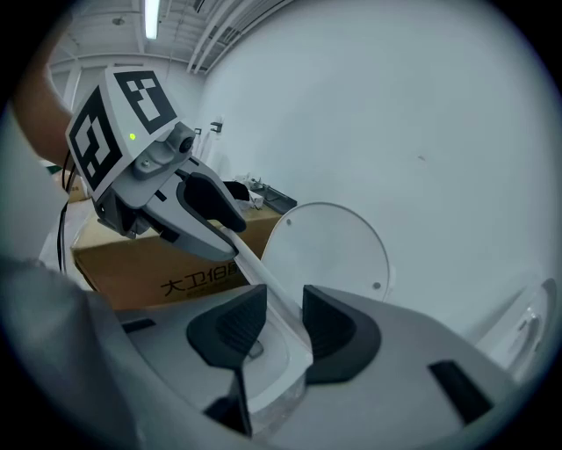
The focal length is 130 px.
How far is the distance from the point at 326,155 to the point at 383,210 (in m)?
0.313

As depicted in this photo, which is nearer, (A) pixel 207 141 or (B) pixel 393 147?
(B) pixel 393 147

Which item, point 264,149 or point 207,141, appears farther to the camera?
point 207,141

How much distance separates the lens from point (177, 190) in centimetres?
9.2

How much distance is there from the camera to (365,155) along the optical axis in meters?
0.404

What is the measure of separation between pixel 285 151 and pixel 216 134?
1.276 metres

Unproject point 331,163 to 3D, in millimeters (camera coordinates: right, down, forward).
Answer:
(189, -233, 500)

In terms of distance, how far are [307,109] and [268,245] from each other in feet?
2.135

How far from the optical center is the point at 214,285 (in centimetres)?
48.8

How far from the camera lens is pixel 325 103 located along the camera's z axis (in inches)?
18.08

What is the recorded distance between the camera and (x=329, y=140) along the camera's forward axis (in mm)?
486

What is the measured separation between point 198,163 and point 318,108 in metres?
0.620

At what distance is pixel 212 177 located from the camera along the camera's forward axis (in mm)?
148

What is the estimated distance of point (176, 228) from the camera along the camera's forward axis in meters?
0.081

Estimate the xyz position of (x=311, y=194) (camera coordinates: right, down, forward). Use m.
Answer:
(0.118, -0.119, 0.583)

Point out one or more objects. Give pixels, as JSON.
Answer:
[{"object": "strip", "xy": [262, 277]}]

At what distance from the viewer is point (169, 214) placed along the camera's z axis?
0.078 meters
